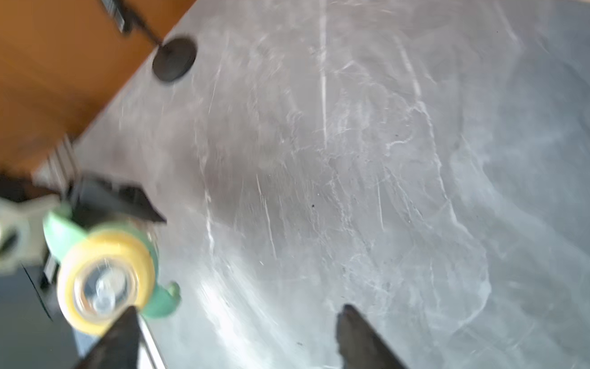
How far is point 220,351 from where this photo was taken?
42.2cm

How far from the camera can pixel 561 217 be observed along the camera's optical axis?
383 mm

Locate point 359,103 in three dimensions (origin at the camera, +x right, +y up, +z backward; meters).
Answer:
(0.094, 0.119, -0.480)

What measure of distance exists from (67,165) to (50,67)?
0.210 metres

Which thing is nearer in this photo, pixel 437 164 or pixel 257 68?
pixel 437 164

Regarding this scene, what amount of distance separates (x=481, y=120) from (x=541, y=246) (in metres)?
0.147

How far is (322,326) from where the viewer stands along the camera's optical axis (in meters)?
0.404

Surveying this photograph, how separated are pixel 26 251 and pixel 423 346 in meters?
0.398

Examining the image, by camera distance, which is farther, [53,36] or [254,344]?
[53,36]

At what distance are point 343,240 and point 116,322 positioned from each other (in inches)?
14.29

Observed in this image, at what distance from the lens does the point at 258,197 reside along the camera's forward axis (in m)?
0.474

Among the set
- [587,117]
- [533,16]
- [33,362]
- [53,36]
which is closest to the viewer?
[587,117]

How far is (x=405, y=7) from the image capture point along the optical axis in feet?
1.676

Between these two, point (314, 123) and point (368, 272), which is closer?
point (368, 272)

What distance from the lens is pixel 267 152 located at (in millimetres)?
495

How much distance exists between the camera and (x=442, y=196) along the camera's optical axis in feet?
1.362

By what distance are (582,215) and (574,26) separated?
23.1 centimetres

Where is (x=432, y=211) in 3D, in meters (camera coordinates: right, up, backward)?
(0.162, -0.028, -0.413)

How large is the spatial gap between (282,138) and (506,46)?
323 millimetres

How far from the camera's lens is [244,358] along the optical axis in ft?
1.354

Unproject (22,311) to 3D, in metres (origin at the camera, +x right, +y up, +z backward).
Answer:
(-0.533, -0.234, -0.527)

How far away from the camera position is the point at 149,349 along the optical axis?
1.464 feet

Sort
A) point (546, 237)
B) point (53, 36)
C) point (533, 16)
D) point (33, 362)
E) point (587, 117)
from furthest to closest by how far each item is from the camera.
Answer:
point (53, 36) → point (33, 362) → point (533, 16) → point (587, 117) → point (546, 237)
